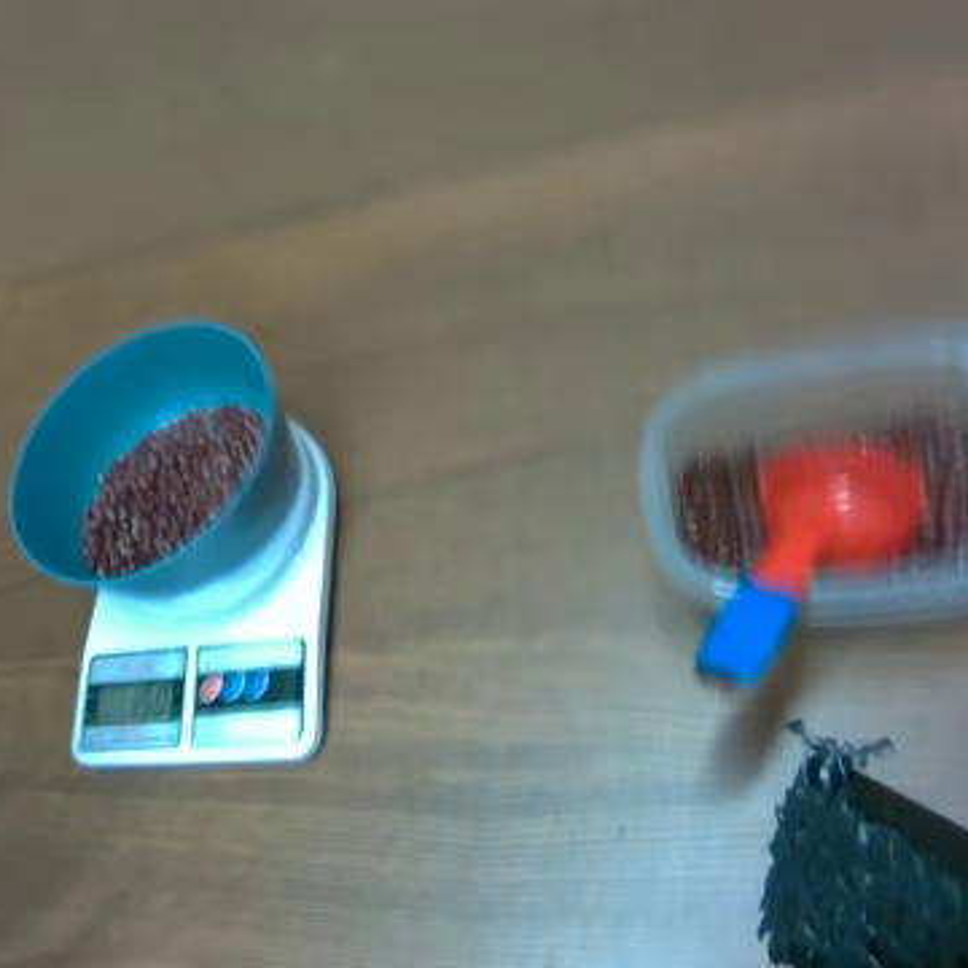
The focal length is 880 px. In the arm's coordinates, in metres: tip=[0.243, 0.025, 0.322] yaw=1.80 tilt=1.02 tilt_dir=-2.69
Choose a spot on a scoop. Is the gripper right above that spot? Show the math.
Scoop: pixel (840, 488)
Going straight down, the gripper lands at: (634, 965)
Error right in the picture: about 0.118 m
Error up in the picture: about 0.178 m
Picture right, in the arm's axes = (cos(yaw), sin(yaw)) = (cos(1.80), sin(1.80)) = (-0.227, 0.974)
Picture up, in the arm's axes = (-sin(yaw), cos(yaw)) = (-0.974, -0.227)
Move = error right * picture right + error up * picture up = 0.118 * (-0.227, 0.974) + 0.178 * (-0.974, -0.227) = (-0.200, 0.075) m
Target = tip + move = (0.243, 0.025) + (-0.200, 0.075) = (0.043, 0.100) m
Length of the move = sqrt((-0.200)^2 + 0.075^2) = 0.214 m
Lined up (within 0.02 m)? 0.214 >= 0.02, so no
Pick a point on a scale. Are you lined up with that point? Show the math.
Scale: pixel (200, 673)
Going straight down, the gripper lands at: (634, 965)
Error right in the picture: about -0.213 m
Error up in the picture: about 0.145 m
Picture right, in the arm's axes = (cos(yaw), sin(yaw)) = (cos(1.80), sin(1.80)) = (-0.227, 0.974)
Picture up, in the arm's axes = (-sin(yaw), cos(yaw)) = (-0.974, -0.227)
Move = error right * picture right + error up * picture up = -0.213 * (-0.227, 0.974) + 0.145 * (-0.974, -0.227) = (-0.093, -0.240) m
Target = tip + move = (0.243, 0.025) + (-0.093, -0.240) = (0.150, -0.215) m
Length of the move = sqrt((-0.093)^2 + (-0.240)^2) = 0.257 m
Lined up (within 0.02 m)? 0.257 >= 0.02, so no
